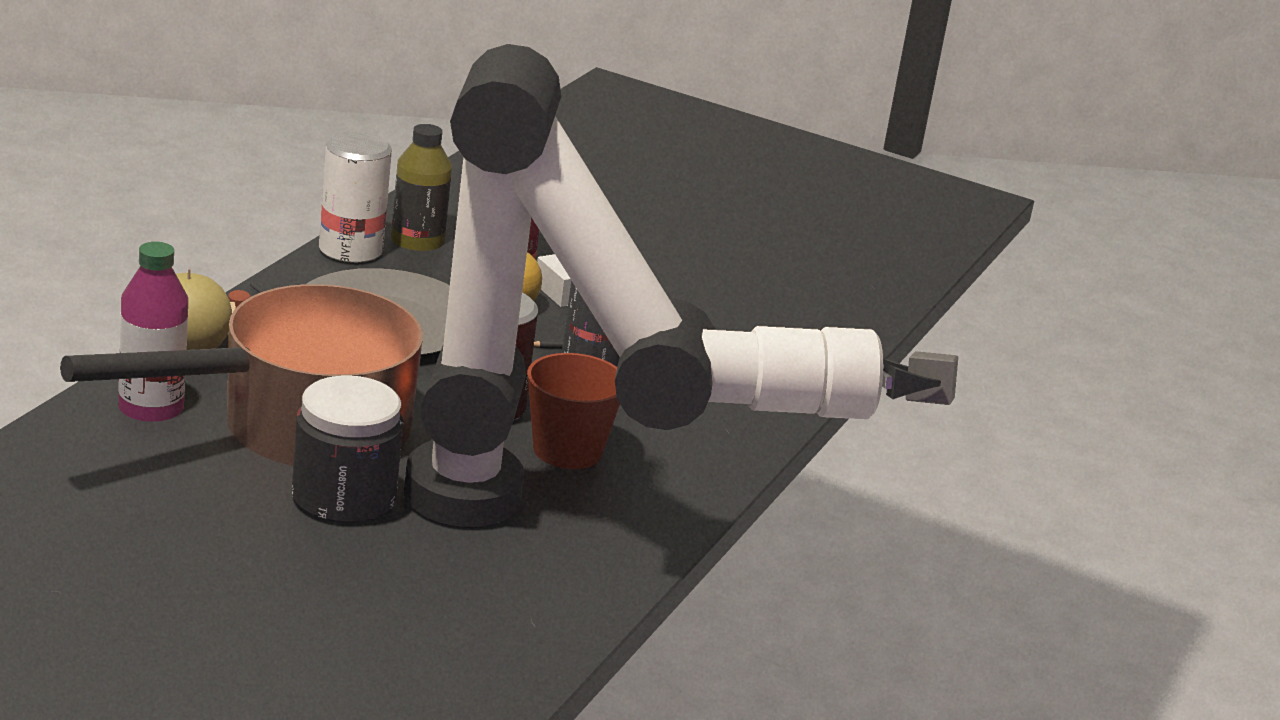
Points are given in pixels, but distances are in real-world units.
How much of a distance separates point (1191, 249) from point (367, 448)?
330.5 cm

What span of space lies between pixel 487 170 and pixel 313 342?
1.297 feet

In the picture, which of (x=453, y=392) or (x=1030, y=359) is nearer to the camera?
(x=453, y=392)

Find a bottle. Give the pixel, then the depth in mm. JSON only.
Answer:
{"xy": [153, 331], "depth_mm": 2028}

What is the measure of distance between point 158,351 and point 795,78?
10.653 feet

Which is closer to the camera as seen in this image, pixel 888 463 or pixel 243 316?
pixel 243 316

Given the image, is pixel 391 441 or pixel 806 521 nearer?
pixel 391 441

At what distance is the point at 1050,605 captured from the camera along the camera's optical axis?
3.636 metres

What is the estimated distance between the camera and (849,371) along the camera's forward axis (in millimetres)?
1885

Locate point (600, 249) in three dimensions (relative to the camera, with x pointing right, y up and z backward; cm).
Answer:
(-3.1, 8.7, -185.2)

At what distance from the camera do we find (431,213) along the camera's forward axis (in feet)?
7.946

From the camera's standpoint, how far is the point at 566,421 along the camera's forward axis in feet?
6.758

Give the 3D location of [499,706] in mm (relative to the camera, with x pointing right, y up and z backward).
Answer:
(-107, -263, -1775)

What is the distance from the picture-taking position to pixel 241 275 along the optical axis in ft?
13.959

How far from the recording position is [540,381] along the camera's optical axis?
6.923 ft

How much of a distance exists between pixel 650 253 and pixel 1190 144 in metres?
3.037

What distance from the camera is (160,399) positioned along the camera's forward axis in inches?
81.22

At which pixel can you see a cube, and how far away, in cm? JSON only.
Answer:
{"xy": [934, 371], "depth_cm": 191.3}

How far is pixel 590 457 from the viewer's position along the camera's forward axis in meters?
2.093
